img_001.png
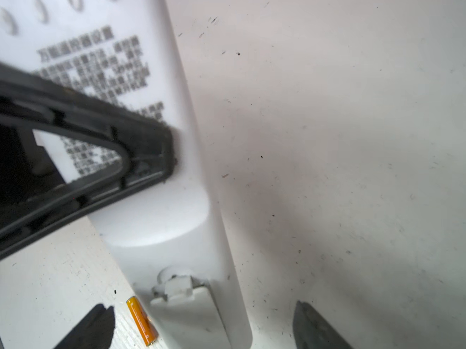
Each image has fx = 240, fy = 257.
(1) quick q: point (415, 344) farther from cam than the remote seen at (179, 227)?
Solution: Yes.
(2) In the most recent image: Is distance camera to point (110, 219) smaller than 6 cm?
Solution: No.
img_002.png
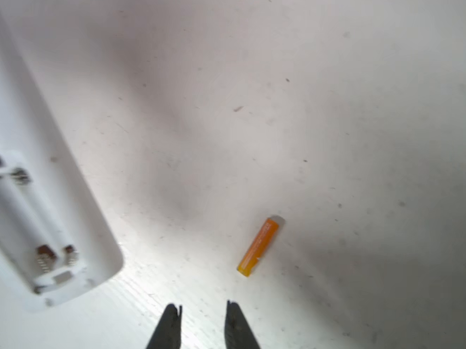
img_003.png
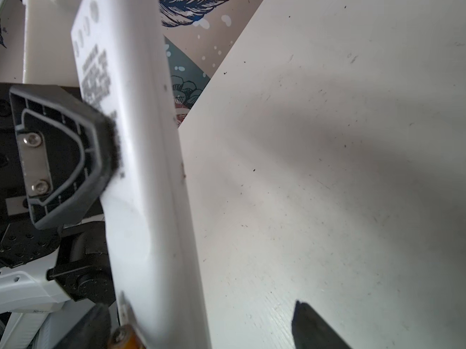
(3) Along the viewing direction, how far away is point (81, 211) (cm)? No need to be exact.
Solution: 10 cm.
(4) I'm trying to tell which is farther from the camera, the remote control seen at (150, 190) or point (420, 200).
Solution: Point (420, 200).
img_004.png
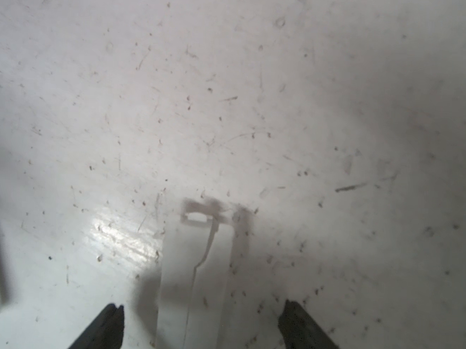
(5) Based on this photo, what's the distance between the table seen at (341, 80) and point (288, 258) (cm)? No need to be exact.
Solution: 7 cm.
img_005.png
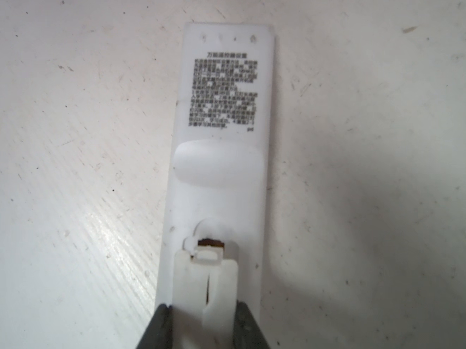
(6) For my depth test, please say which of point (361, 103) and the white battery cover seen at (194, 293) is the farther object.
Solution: Point (361, 103).
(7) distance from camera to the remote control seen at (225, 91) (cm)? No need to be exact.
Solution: 12 cm.
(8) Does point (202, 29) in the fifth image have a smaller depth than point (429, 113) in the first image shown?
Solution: Yes.
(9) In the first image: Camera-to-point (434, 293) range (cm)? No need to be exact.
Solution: 21 cm.
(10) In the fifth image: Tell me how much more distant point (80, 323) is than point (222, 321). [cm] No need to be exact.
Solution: 3 cm.
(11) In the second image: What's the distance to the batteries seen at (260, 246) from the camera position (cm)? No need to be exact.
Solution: 18 cm.
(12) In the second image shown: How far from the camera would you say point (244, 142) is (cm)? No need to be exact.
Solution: 20 cm.
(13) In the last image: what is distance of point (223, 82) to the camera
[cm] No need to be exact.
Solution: 12 cm.
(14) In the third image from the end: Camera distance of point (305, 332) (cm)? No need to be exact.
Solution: 9 cm.
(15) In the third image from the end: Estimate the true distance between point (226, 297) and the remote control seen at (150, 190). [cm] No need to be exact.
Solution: 25 cm.
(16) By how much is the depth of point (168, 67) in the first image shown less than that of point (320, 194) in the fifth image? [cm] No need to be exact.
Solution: 7 cm.
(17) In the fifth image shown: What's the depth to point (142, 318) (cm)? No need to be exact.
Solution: 11 cm.
